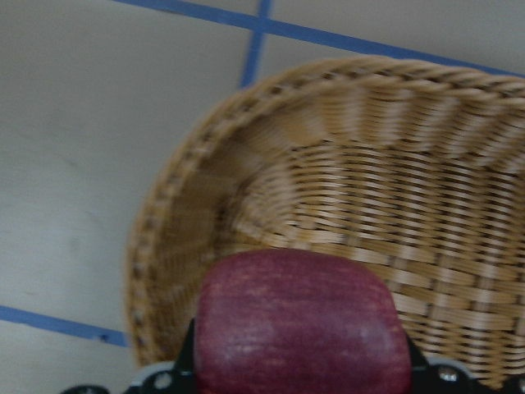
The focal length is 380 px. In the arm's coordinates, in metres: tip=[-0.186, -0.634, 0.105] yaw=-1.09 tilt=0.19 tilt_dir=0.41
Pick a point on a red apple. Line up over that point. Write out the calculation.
Red apple: at (292, 322)
Going straight down, the gripper lands at: (292, 334)
Gap right in the image ~ -0.002 m
Gap up in the image ~ 0.015 m
Image right, in the arm's axes = (cos(yaw), sin(yaw)) = (cos(-1.09), sin(-1.09)) = (0.462, -0.887)
Image up, in the arm's axes = (-sin(yaw), cos(yaw)) = (0.887, 0.462)
Move = gap right * image right + gap up * image up = -0.002 * (0.462, -0.887) + 0.015 * (0.887, 0.462) = (0.012, 0.009) m
Target = tip + move = (-0.186, -0.634) + (0.012, 0.009) = (-0.174, -0.625) m
Length of the move = sqrt(0.012**2 + 0.009**2) = 0.015 m
Already lined up (within 0.02 m)? 0.015 < 0.02, so yes
